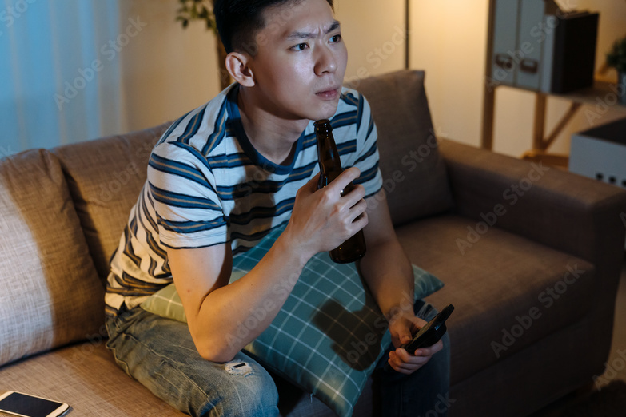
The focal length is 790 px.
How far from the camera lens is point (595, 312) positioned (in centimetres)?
211

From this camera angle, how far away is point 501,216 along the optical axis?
2245mm

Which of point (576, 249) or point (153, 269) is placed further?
point (576, 249)

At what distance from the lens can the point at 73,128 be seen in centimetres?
297

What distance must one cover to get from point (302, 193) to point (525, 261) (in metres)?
0.91

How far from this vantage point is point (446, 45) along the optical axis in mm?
3758

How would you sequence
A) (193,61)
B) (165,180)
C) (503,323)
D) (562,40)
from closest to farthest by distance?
(165,180)
(503,323)
(562,40)
(193,61)

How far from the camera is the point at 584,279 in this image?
201 centimetres

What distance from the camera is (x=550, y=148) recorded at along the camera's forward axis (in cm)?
374

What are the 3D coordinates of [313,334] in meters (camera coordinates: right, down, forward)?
(0.00, 0.23, 1.47)

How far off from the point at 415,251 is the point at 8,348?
1.04 m

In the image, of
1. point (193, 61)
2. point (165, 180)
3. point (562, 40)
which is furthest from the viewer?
point (193, 61)

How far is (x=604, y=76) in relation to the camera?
3310 mm

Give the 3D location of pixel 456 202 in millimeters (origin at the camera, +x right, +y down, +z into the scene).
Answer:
(433, -18, 2373)

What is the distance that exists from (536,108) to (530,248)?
1619 millimetres

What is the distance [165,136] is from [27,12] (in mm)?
1579

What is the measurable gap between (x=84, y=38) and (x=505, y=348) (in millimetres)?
1938

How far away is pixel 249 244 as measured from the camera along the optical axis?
1.54 meters

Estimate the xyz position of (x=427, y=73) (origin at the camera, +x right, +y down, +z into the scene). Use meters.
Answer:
(0.56, -0.67, 3.87)

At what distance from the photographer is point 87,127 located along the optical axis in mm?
3011

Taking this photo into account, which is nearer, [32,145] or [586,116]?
[32,145]

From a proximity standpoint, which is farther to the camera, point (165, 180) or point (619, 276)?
point (619, 276)

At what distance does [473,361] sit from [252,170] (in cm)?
71
